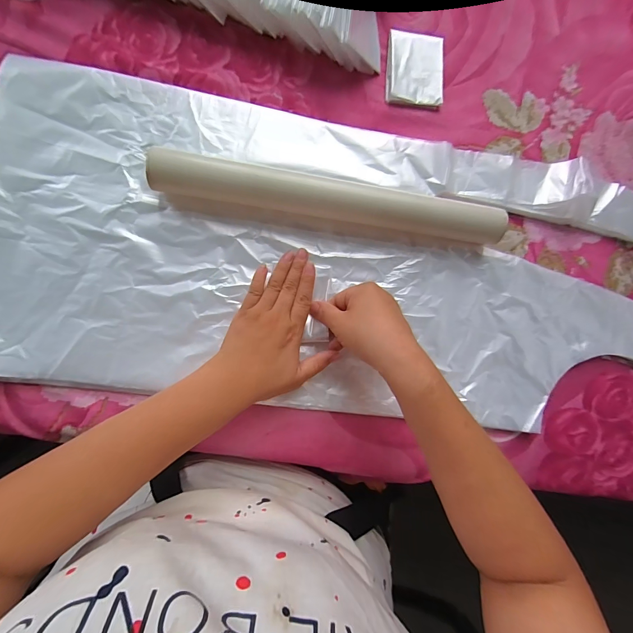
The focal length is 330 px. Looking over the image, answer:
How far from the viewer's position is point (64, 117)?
31.3 cm

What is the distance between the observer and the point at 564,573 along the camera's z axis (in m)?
0.237

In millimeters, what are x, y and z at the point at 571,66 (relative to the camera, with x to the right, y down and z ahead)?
(307, -301, 392)

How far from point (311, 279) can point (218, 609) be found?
252mm

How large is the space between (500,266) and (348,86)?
26.3cm

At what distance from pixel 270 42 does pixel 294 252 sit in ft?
0.762

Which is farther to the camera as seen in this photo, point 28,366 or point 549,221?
point 549,221

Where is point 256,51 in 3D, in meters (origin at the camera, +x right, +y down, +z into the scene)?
(-0.065, -0.284, 0.348)

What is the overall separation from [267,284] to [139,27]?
294 mm

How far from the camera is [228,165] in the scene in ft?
0.993

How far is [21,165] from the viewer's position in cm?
30.8

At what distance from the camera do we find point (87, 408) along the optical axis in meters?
0.318

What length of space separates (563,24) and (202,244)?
505 mm

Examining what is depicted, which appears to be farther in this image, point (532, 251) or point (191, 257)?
point (532, 251)

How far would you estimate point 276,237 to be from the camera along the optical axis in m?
0.343

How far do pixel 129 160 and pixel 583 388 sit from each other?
56.0 cm

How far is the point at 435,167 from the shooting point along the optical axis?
356mm

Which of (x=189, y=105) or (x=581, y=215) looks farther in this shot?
(x=581, y=215)

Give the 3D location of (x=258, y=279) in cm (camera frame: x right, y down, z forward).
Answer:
(-5.8, -3.7, 32.6)

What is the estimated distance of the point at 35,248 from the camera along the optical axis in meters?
0.311

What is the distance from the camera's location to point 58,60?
32.0cm
